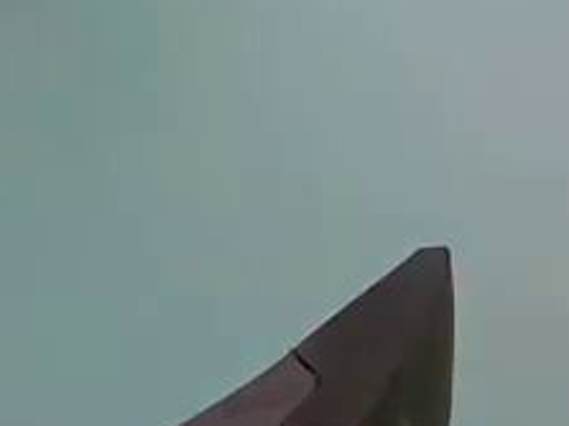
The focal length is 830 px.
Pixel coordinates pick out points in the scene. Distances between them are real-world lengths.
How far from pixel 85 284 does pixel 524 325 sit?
157 millimetres

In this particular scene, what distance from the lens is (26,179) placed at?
1.146ft

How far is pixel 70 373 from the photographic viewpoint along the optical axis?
1.013 ft

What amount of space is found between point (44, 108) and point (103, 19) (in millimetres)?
44

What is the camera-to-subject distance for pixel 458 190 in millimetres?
272

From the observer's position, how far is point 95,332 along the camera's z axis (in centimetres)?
31.1

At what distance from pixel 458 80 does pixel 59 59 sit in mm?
170

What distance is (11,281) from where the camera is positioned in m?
0.33

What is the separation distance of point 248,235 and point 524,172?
98 mm

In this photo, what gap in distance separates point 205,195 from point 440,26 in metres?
0.10

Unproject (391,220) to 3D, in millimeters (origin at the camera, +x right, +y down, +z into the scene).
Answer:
(36, 2, 278)

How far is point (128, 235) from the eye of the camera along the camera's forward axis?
1.050 ft

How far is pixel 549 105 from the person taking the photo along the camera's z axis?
269 millimetres

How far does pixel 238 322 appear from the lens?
11.35 inches

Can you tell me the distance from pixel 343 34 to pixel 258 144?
5.2cm

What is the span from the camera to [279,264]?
290 mm

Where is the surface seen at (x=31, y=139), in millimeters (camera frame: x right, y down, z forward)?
(-95, -30, 356)

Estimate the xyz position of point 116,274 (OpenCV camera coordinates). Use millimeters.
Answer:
(-56, 21, 316)
